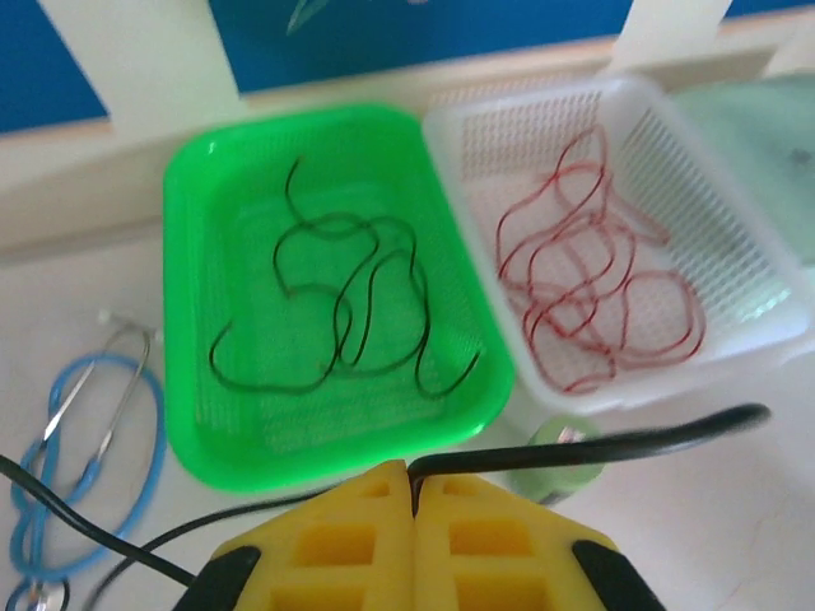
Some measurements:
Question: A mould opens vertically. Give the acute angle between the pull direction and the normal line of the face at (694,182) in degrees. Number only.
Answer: 78

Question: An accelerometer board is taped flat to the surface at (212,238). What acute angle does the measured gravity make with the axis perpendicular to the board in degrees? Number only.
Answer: 80

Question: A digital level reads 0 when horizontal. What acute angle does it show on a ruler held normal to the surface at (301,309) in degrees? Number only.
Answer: 89

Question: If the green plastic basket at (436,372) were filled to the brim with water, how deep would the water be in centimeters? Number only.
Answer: 9

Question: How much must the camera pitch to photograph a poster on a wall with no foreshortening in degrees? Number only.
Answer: 60

